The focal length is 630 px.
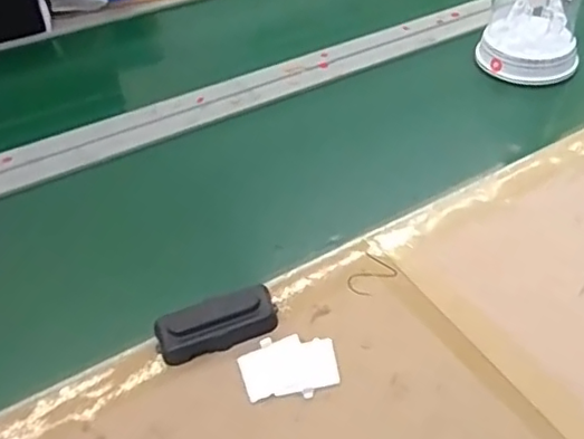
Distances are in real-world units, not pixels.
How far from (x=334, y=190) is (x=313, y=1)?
60.7 centimetres

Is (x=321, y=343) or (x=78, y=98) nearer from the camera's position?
(x=321, y=343)

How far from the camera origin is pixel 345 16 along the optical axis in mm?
1341

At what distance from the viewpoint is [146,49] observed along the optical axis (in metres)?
1.208

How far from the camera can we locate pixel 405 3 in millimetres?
1424

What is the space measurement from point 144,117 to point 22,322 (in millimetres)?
315

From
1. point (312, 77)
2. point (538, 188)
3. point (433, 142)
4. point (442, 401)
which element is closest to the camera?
point (442, 401)

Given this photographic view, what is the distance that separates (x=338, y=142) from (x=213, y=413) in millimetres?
423

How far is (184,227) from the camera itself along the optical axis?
78.4 cm

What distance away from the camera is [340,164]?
0.855m

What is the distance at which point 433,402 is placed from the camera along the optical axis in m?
0.540

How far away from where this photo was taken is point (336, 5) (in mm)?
1328

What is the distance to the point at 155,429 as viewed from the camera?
0.545m

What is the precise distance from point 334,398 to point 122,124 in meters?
0.513

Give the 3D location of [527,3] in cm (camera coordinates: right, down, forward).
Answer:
(37.0, -34.0, 93.7)

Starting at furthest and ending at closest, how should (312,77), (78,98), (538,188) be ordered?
1. (78,98)
2. (312,77)
3. (538,188)

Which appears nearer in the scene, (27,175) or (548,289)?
(548,289)

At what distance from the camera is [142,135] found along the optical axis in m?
0.875

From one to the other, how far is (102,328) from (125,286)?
51 mm

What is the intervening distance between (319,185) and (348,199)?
1.78 inches

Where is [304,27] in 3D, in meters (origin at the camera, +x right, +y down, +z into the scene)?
(0.028, -0.402, 1.308)

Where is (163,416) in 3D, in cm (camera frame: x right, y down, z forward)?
(-10.2, 16.0, 55.3)

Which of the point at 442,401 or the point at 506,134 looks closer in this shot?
the point at 442,401
